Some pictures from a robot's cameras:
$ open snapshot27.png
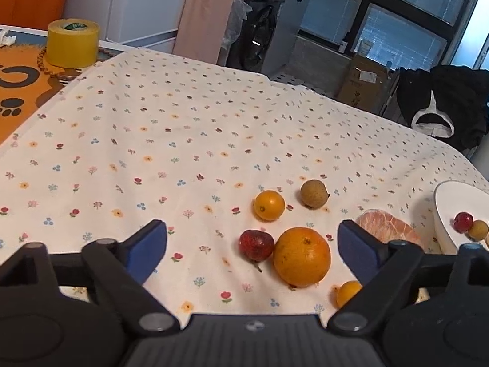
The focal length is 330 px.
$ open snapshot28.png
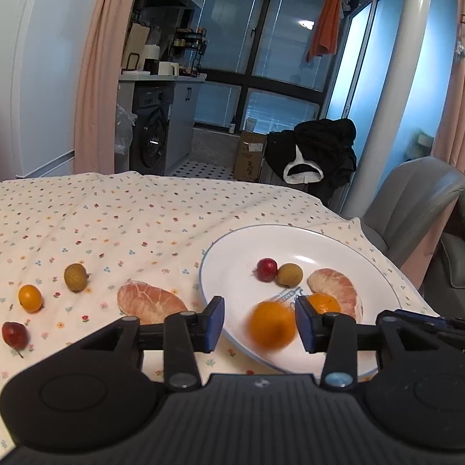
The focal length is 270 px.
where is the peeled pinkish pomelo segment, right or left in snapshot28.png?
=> right
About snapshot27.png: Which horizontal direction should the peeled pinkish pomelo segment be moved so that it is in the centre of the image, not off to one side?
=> left
